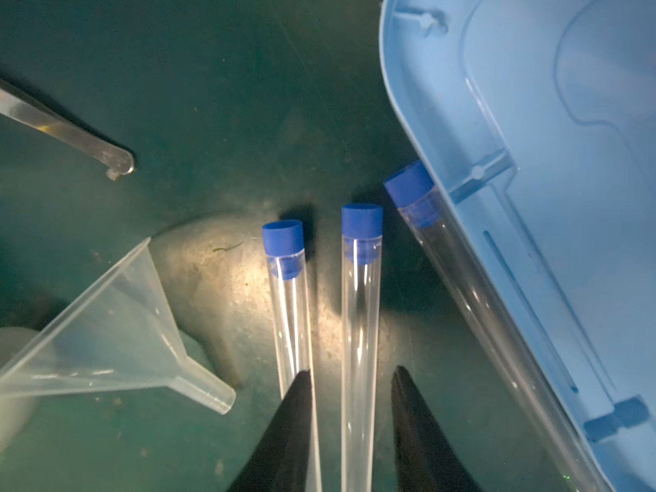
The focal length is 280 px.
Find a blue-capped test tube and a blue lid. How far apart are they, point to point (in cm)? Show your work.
Blue-capped test tube: pixel (283, 234), depth ≈ 10.2 cm
Blue lid: pixel (362, 216), depth ≈ 10.2 cm
Gap across the image ≈ 3.0 cm
Depth gap = 10.2 - 10.2 = 0.0 cm
Total distance = √(gap across the image² + depth gap²) = √(3.0² + 0.0²) = 3.0 cm
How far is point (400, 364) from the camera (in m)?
0.121
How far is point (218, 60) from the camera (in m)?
0.106
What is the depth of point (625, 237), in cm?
9.6
